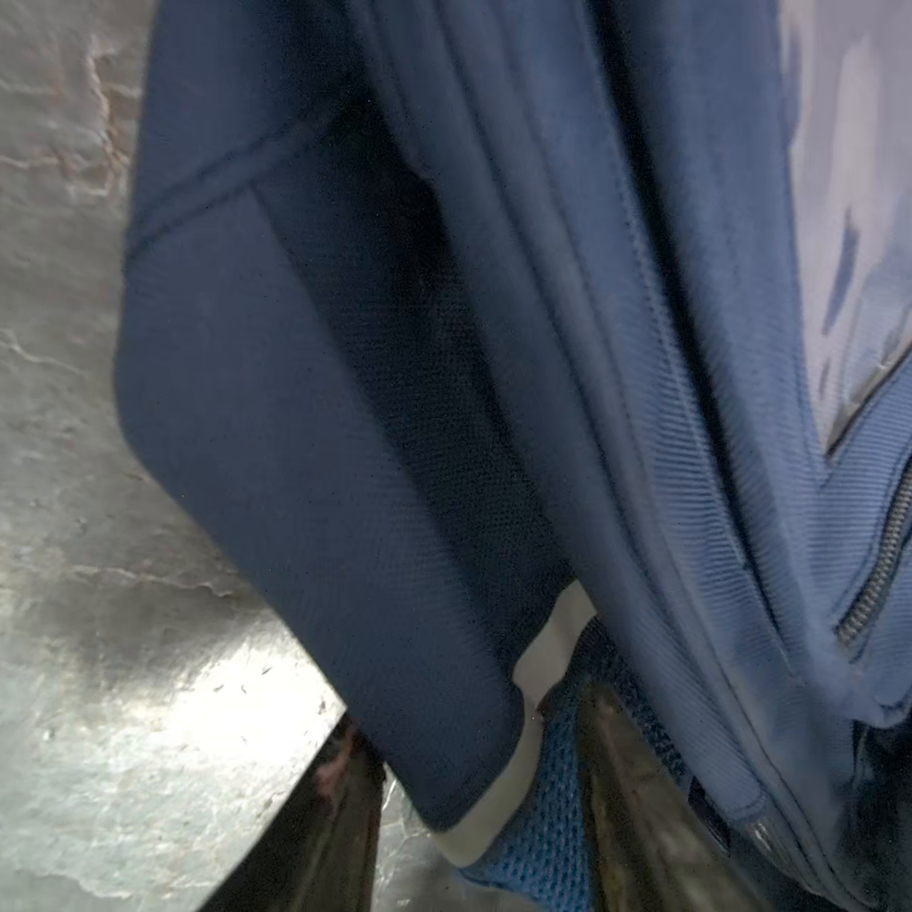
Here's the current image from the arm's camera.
### If the centre marker had to be moved to sit on the bag near (843, 495), should the marker go right or left?
right

### With col = int(2 * x / width), which index would the bag near (843, 495) get, column 1 or column 0?
column 1

